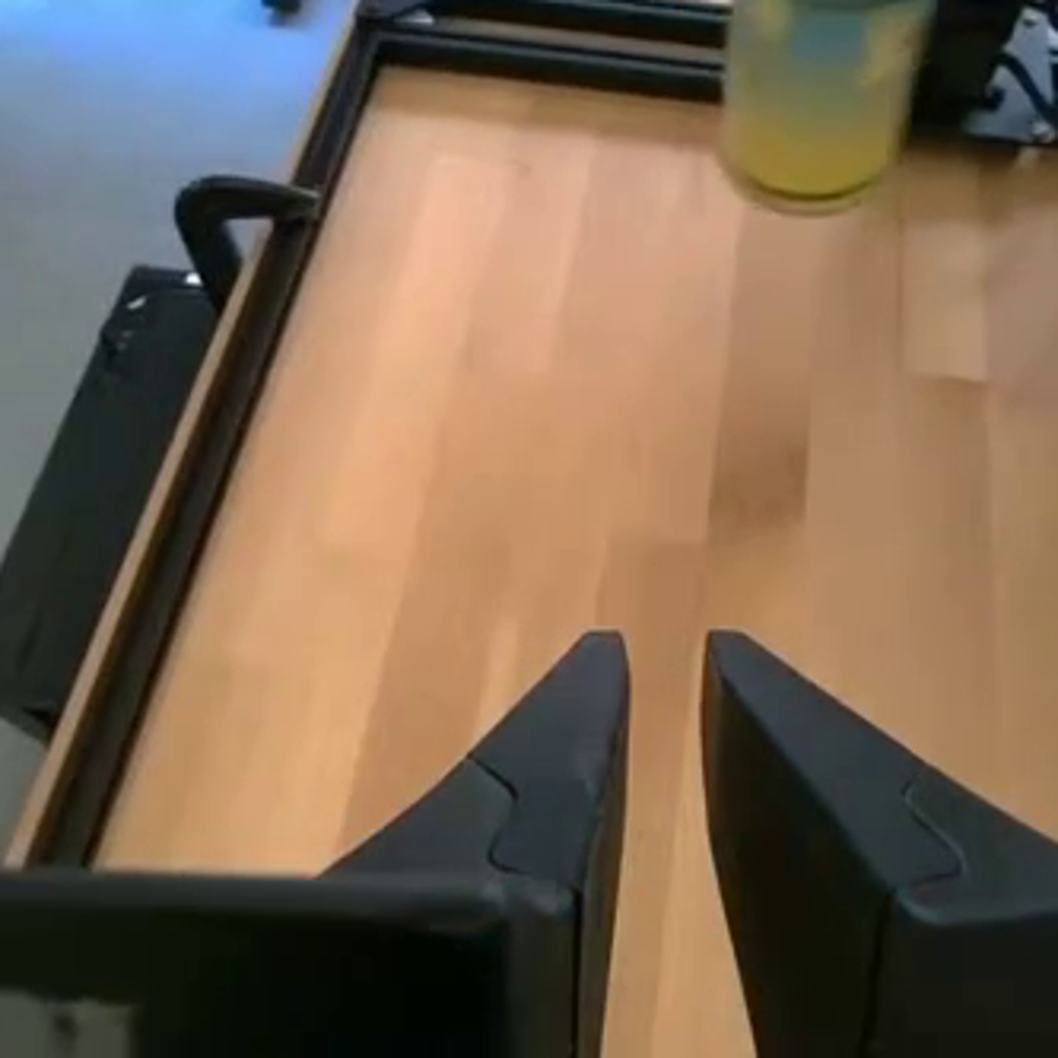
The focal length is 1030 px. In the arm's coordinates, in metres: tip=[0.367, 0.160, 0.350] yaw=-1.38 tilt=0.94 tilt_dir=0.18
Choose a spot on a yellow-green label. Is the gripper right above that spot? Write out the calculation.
Yellow-green label: at (824, 58)
Going straight down, the gripper lands at: (588, 1048)
Gap right in the image ≈ 0.078 m
Gap up in the image ≈ 0.274 m
Image right, in the arm's axes = (cos(yaw), sin(yaw)) = (cos(-1.38), sin(-1.38)) = (0.190, -0.982)
Image up, in the arm's axes = (-sin(yaw), cos(yaw)) = (0.982, 0.190)
Move = gap right × image right + gap up × image up = 0.078 × (0.190, -0.982) + 0.274 × (0.982, 0.190) = (0.284, -0.025) m
Target = tip + move = (0.367, 0.160) + (0.284, -0.025) = (0.651, 0.135) m
Distance to move = √(0.284² + (-0.025)²) = 0.285 m
Lined up (within 0.02 m)? 0.285 ≥ 0.02, so no
